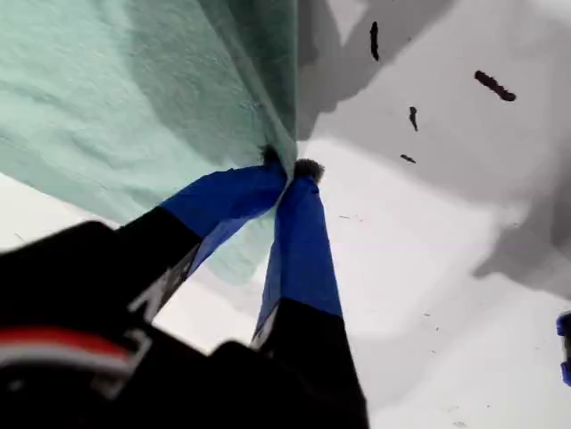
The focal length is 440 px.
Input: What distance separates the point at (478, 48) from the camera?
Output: About 141 millimetres
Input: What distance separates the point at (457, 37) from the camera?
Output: About 141 millimetres
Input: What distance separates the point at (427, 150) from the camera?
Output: About 169 millimetres
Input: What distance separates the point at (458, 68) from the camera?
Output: About 146 millimetres
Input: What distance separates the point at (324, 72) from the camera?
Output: About 160 millimetres
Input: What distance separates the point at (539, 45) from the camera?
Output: About 135 millimetres
